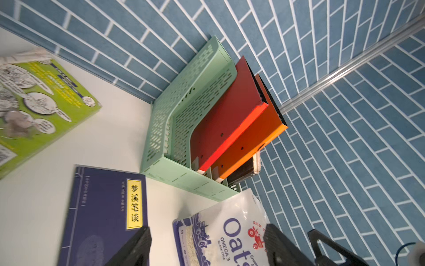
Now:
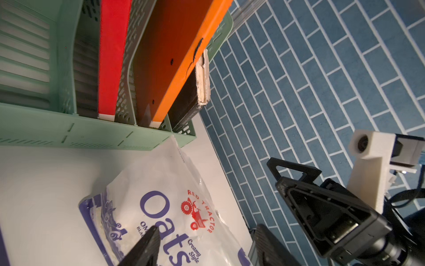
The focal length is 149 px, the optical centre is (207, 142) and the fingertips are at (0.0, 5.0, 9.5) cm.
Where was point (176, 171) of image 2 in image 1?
[248, 208]
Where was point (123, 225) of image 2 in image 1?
[210, 237]
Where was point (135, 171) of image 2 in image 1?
[226, 204]
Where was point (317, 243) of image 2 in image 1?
out of view
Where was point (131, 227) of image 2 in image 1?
[214, 240]
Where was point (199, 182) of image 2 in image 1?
[264, 216]
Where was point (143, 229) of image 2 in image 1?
[222, 243]
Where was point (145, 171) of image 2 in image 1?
[231, 205]
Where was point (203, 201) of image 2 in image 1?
[263, 229]
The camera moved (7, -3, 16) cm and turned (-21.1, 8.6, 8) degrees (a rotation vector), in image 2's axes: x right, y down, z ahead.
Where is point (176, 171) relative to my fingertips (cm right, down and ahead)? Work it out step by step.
Match in image 1: (248, 208)
Lens distortion: small
Corrected for the turn = (248, 208) rotated by (21.1, -8.6, -8) degrees = (227, 144)
Shift in x = 227 − 176 = 51 px
Pixels from centre = 227 − 207 = 20 px
Depth = (focal length × move right − pixels from centre × move ahead) ÷ shift = (149 × 7 − 20 × 16) ÷ 51 = (1043 − 320) ÷ 51 = 723 ÷ 51 = 14.2 cm
Right of the camera ≈ -3.0 cm
Down from the camera ≈ 2.5 cm
From the fingertips = (right, down, depth) − fingertips = (-3.0, 2.5, 14.2) − (0.0, 5.0, 9.5) = (-3.0, -2.5, 4.7) cm
Between the fingers? no
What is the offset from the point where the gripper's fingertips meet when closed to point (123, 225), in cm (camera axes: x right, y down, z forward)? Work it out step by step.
Match in image 1: (210, 237)
Lens distortion: small
Corrected for the turn = (210, 237) rotated by (21.1, -8.6, -8) degrees = (196, 173)
Shift in x = 196 − 123 = 73 px
Pixels from centre = 196 − 207 = -11 px
Depth = (focal length × move right − pixels from centre × move ahead) ÷ shift = (149 × 7 − (-11) × 16) ÷ 73 = (1043 − (-176)) ÷ 73 = 1219 ÷ 73 = 16.7 cm
Right of the camera ≈ -9.4 cm
Down from the camera ≈ 8.7 cm
From the fingertips = (right, down, depth) − fingertips = (-9.4, 8.7, 16.7) − (0.0, 5.0, 9.5) = (-9.4, 3.7, 7.2) cm
Between the fingers? no
